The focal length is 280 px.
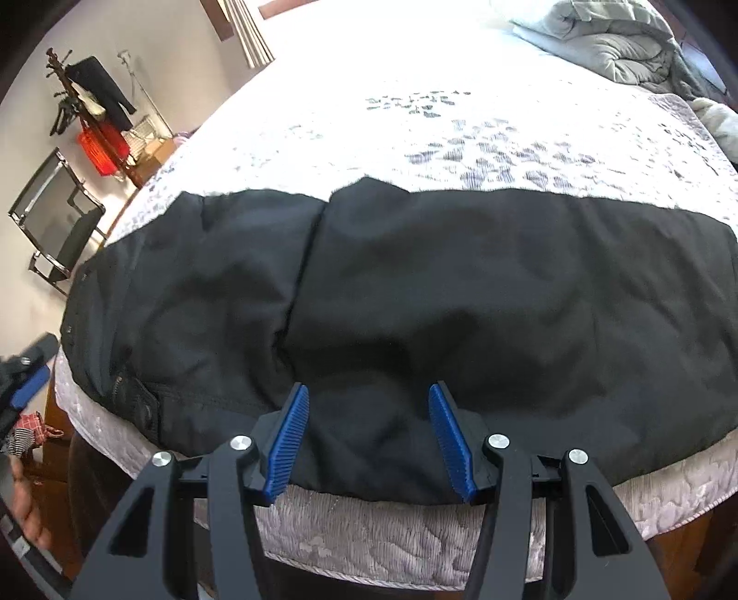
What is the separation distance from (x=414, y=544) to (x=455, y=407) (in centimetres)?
9.8

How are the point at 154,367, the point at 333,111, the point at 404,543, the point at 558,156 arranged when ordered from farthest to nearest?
the point at 333,111 → the point at 558,156 → the point at 154,367 → the point at 404,543

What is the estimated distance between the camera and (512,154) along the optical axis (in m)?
0.23

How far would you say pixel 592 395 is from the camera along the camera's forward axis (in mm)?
118

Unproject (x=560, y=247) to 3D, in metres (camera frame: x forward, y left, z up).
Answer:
(0.148, -0.123, 0.043)

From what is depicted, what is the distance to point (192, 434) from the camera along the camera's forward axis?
0.15 meters

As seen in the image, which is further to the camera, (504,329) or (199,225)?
(199,225)

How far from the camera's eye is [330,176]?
271 mm

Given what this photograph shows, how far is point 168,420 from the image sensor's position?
6.18 inches

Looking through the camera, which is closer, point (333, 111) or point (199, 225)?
point (199, 225)

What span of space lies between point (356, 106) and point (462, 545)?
0.54m

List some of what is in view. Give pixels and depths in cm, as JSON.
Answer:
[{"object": "bed", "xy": [369, 530], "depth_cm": 12.7}, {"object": "black pants", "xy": [415, 295], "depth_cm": 14.9}]

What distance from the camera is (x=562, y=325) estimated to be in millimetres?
129

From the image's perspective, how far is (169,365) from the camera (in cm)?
16.7

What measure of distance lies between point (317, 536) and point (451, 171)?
305mm

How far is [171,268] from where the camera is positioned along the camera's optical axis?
0.666ft

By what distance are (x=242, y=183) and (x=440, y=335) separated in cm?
32.8

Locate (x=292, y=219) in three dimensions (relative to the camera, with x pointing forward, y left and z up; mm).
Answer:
(195, 56, 70)
